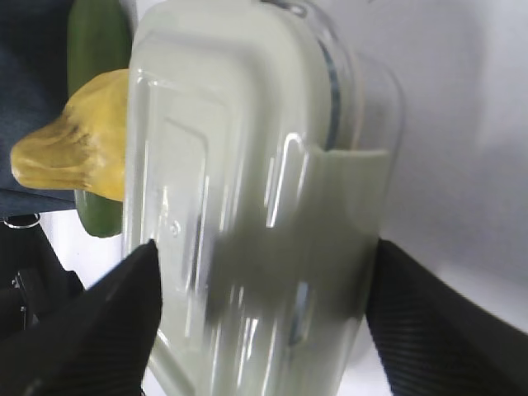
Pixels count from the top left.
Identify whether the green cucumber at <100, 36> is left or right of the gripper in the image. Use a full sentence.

To line up with the green cucumber at <100, 36>, the gripper must shift left.

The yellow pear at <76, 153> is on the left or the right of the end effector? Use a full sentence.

With respect to the fingers, the yellow pear at <76, 153> is located on the left.

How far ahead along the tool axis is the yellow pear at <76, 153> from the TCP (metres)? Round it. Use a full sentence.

The yellow pear at <76, 153> lies ahead of the gripper tips, along the gripper axis, by 0.09 m.

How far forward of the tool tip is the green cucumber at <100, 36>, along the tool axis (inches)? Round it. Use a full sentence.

In the gripper's forward direction, the gap from the tips to the green cucumber at <100, 36> measures 7 in.

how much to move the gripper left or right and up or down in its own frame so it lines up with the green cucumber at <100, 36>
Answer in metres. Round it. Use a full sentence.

In the gripper's own frame, pointing the fingers straight at the green cucumber at <100, 36> calls for a shift of 0.10 m left and 0.05 m up.

